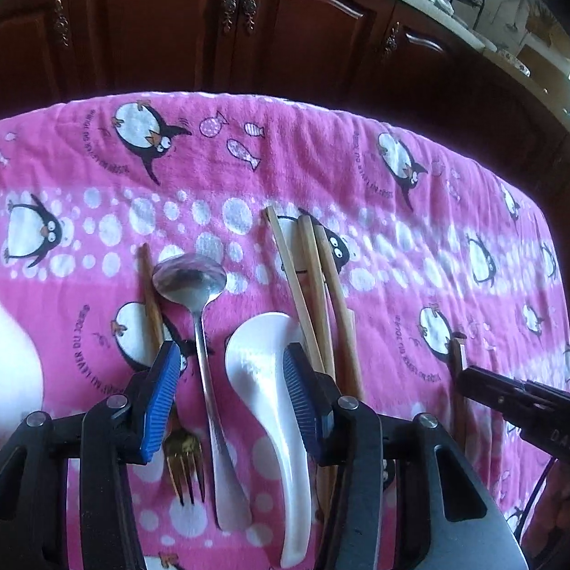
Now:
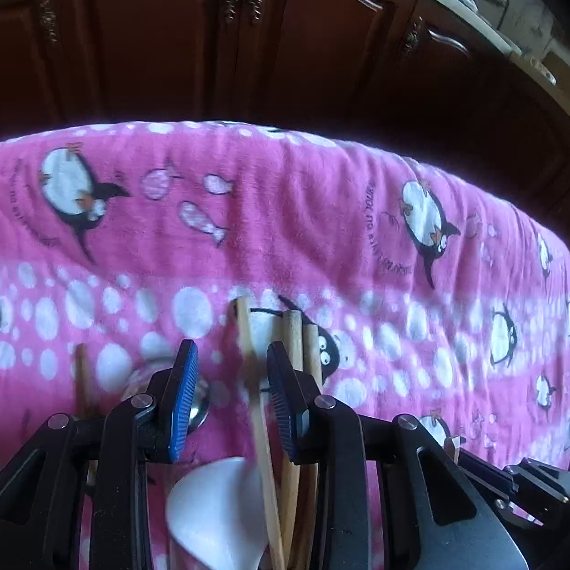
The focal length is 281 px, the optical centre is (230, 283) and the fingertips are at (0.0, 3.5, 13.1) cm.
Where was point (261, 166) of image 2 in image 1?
[281, 119]
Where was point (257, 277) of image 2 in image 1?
[282, 193]
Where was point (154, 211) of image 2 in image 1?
[208, 145]
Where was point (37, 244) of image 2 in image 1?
[106, 172]
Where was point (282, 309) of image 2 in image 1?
[302, 217]
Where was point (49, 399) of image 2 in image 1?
[111, 292]
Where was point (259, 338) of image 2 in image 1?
[288, 236]
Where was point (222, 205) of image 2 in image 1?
[256, 143]
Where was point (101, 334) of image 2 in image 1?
[161, 238]
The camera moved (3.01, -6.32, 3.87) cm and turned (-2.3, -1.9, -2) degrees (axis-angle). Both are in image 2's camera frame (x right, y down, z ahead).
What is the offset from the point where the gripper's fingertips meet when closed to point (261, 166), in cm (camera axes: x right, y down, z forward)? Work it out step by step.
Match in image 1: (281, 119)
Lens distortion: too large to triangulate
Estimated depth ≈ 12.1 cm
Right of the camera ≈ 1.4 cm
Down from the camera ≈ -5.4 cm
From the fingertips = (right, down, depth) - fingertips = (1.4, -5.4, 12.1) - (0.0, 3.5, 13.1) = (1.4, -8.9, -1.0) cm
Between the fingers? no
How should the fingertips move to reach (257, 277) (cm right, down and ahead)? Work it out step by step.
Match in image 1: (282, 193)
Lens distortion: small
Corrected for the turn = (282, 193) rotated by (2.3, 1.9, 2) degrees = (296, 182)
Disparity in y = 182 - 277 = -95 px
Pixels from centre = 182 - 283 = -101 px
Depth = (focal length × move down - pixels from centre × move ahead) / disparity = (281 × (-6.32) - (-101) × 3.87) / (-95) = (-1775.92 - (-390.87)) / (-95) = -1385.05 / (-95) = 14.6 cm
Right of the camera = (x - centre x) × depth / focal length = (257 - 230) × 14.6 / 281 = 1.4 cm
Down from the camera = (y - centre y) × depth / focal length = (277 - 283) × 14.6 / 281 = -0.3 cm
From the fingertips = (right, down, depth) - fingertips = (1.4, -0.3, 14.6) - (0.0, 3.5, 13.1) = (1.4, -3.8, 1.5) cm
Between the fingers? no
